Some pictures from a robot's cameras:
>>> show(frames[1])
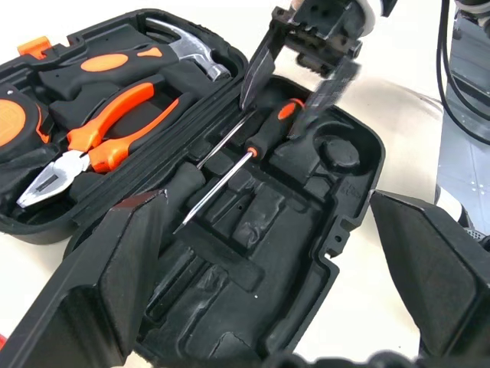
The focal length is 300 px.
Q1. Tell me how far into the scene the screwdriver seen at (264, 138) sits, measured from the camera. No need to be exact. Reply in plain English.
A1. Somewhere near 24 cm.

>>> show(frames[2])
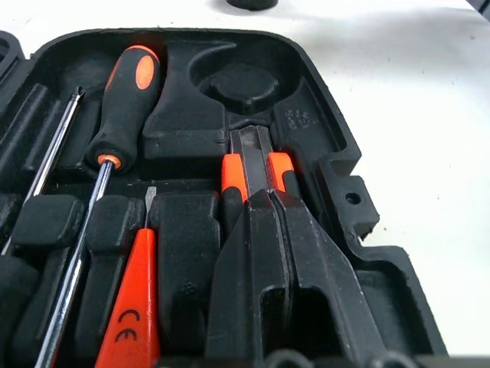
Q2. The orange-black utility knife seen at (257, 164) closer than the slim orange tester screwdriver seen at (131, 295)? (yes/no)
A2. no

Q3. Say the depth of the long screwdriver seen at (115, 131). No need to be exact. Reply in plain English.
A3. The long screwdriver seen at (115, 131) sits about 12 cm away.

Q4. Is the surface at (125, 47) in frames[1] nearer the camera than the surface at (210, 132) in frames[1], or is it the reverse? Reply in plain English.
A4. That would be the surface at (210, 132) in frames[1].

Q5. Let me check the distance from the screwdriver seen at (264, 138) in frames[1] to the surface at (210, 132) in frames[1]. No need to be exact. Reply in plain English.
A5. Somewhere around 4 cm.

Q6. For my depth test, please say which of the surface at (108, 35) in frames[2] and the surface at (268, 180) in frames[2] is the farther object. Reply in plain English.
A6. The surface at (108, 35) in frames[2], by depth.

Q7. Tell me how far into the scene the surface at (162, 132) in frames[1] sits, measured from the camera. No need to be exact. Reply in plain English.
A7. The surface at (162, 132) in frames[1] sits about 22 cm away.

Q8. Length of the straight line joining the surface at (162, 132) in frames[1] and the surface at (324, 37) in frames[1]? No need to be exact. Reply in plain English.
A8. Looks like 14 cm.

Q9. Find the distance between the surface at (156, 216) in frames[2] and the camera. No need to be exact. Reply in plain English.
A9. 10 cm from the camera.

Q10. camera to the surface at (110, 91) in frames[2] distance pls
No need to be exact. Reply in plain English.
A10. That's 14 cm.

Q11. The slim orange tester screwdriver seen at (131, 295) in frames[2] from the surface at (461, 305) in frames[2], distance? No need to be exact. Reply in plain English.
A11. I'd say 11 cm.

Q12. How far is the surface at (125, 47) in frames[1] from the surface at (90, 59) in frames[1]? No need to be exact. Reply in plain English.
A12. I get 4 cm.

